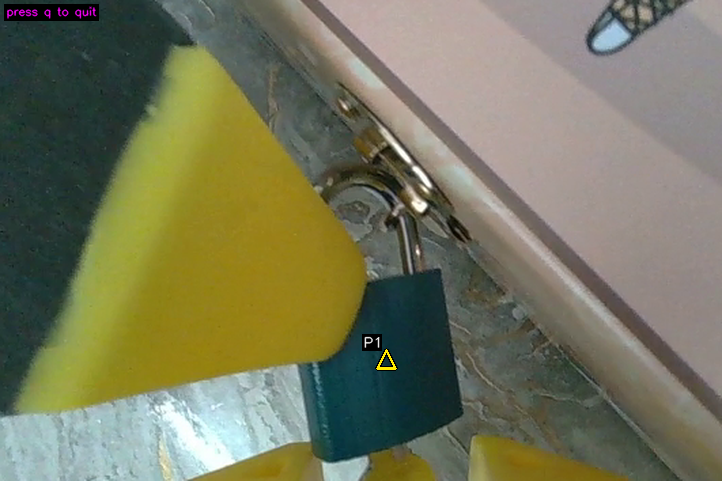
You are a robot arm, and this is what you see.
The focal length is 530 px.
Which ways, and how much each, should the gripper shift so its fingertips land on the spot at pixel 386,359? Left: 0.2 cm; up: 2.1 cm; forward: 0.3 cm.
